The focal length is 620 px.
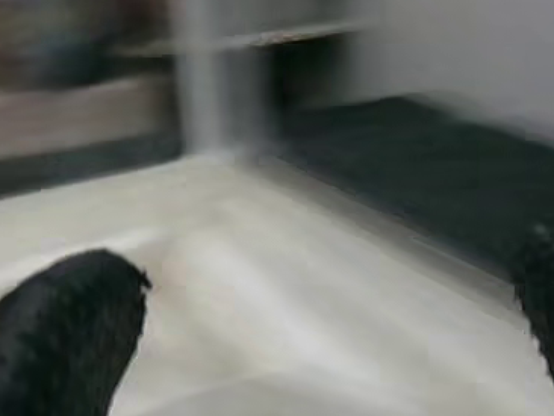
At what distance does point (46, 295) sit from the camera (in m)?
0.075

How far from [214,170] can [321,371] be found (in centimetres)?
33.1

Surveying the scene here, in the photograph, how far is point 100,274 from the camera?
0.279ft

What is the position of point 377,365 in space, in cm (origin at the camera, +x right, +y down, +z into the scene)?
(5.4, 8.4, 33.0)

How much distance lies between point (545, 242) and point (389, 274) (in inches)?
13.89

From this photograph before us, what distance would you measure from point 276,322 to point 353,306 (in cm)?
5.3

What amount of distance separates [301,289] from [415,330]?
0.271 feet

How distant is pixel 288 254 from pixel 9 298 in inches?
15.33

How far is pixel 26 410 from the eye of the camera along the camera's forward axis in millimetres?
64

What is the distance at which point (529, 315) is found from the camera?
0.312 ft

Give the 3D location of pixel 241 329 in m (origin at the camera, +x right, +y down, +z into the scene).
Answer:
(-0.021, 0.072, 0.370)

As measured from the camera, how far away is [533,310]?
0.093 meters

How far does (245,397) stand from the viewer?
31.1cm

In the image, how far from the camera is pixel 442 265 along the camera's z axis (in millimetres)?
449

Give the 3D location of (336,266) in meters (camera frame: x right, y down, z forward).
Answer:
(0.043, 0.042, 0.446)

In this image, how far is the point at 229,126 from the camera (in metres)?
0.625

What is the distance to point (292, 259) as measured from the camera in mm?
454
